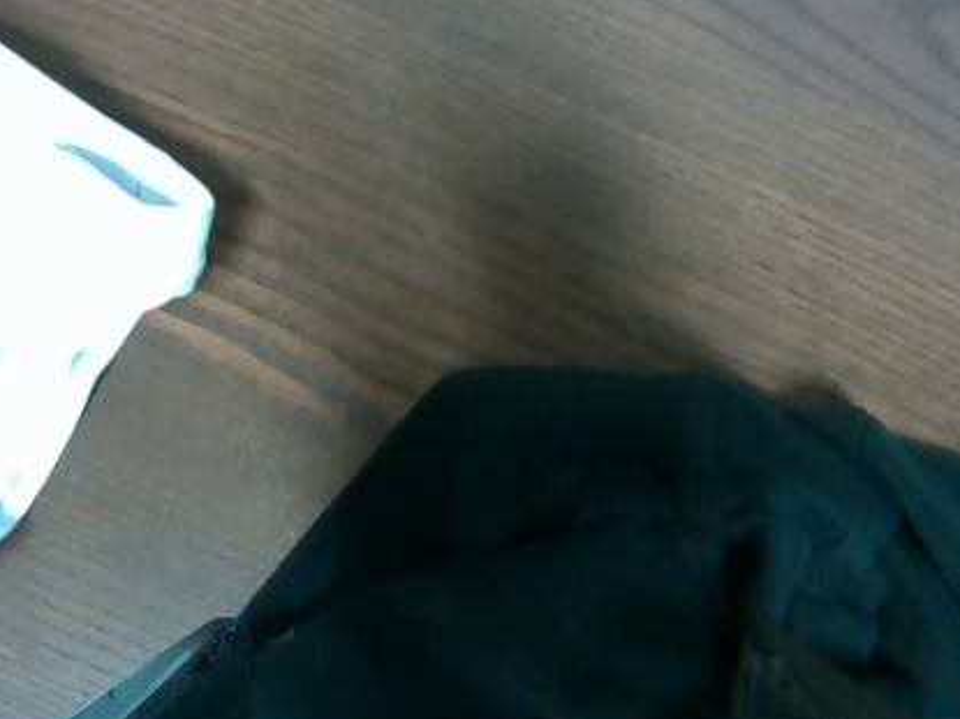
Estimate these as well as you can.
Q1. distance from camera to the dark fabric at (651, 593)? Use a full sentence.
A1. The range from the camera to the dark fabric at (651, 593) is 21.6 cm.

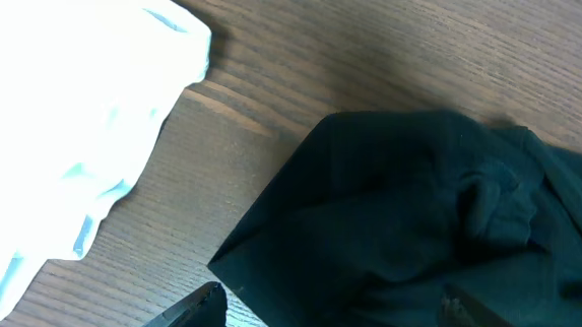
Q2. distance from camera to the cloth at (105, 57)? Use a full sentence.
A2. The range from the camera to the cloth at (105, 57) is 18.0 cm.

